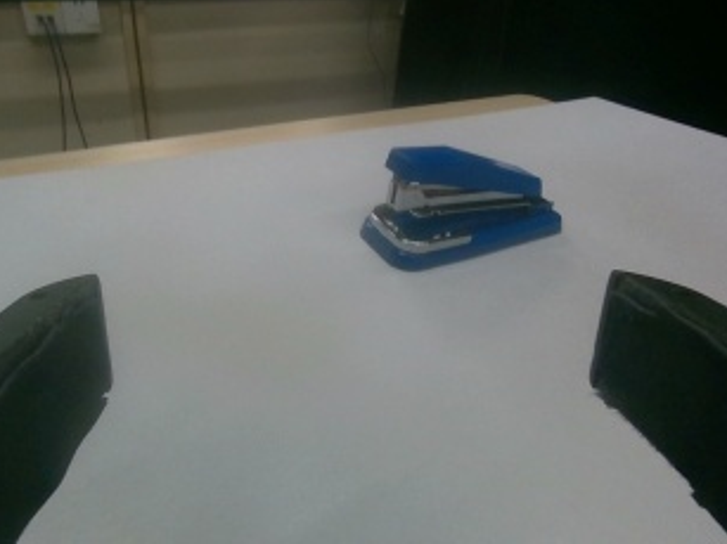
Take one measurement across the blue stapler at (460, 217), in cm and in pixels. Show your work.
Physical span ≈ 6.5 cm
Endpoints: (460, 150), (460, 258)
Apparent span = 258 − 150 = 108 px
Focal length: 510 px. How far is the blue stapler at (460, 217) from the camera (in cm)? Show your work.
Distance from the camera = focal length × physical span / apparent span = 510 × 6.5 / 108 = 30.7 cm
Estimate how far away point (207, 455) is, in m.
0.191
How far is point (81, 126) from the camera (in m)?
1.410
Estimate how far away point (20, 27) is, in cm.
122.2
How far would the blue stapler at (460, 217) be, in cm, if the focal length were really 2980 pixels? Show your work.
Distance from the camera = focal length × physical span / apparent span = 2980 × 6.5 / 108 = 179.4 cm
